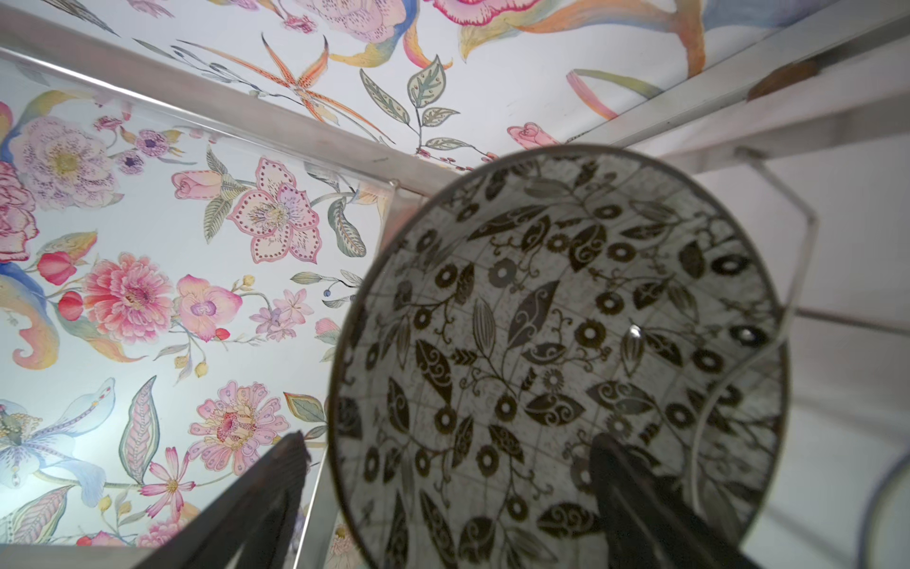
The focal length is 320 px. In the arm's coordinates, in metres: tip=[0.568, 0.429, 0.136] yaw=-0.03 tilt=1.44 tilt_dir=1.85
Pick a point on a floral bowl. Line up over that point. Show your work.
Floral bowl: pixel (557, 311)
Going straight down, the gripper lands at: (564, 472)
Gap right in the image: about 0.024 m, after correcting for the viewing angle (in raw pixels, the point is left of the landing spot)
Gap up in the image: about 0.045 m
Image right, in the arm's axes = (cos(yaw), sin(yaw)) = (cos(-0.03), sin(-0.03)) = (1.000, -0.030)
Image up, in the arm's axes = (-sin(yaw), cos(yaw)) = (0.030, 1.000)
Move = gap right * image right + gap up * image up = 0.024 * (1.000, -0.030) + 0.045 * (0.030, 1.000) = (0.025, 0.044) m
Goal = tip + move = (0.568, 0.429) + (0.025, 0.044) = (0.593, 0.473) m
Length of the move = sqrt(0.025^2 + 0.044^2) = 0.051 m
Lined up before the move (within 0.02 m)? 0.051 >= 0.02, so no
